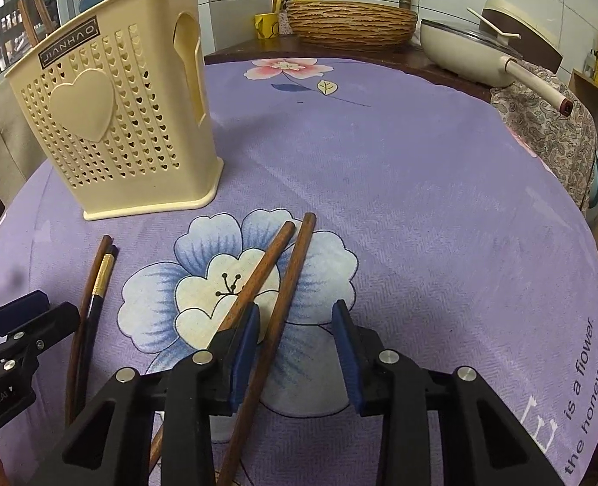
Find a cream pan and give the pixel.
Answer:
(470, 48)

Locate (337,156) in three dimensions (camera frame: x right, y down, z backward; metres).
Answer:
(0.032, -0.073, -0.213)

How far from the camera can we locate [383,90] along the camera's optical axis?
0.318 metres

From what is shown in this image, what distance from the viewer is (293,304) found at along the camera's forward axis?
13.2cm

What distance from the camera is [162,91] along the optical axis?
0.111m

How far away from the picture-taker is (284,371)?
111 mm

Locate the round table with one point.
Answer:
[427, 165]

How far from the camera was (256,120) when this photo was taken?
263 mm

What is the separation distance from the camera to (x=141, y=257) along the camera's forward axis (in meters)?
0.154

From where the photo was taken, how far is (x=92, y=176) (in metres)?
0.149

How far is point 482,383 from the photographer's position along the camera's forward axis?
0.192 ft

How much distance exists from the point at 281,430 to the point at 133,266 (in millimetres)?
132

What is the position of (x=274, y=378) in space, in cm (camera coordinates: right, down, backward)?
(-1.1, 6.1, -10.9)

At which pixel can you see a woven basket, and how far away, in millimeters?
(350,24), 469 millimeters

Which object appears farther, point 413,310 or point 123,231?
point 123,231

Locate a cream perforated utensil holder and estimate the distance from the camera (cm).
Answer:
[125, 121], 12.1 cm

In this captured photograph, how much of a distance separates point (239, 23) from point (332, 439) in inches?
41.39

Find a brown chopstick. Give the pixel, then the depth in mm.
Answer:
[86, 294], 130 mm

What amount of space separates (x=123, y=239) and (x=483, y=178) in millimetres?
296

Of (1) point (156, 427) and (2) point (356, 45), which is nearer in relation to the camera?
(1) point (156, 427)

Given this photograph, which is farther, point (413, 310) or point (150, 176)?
point (150, 176)

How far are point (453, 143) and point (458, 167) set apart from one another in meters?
0.047
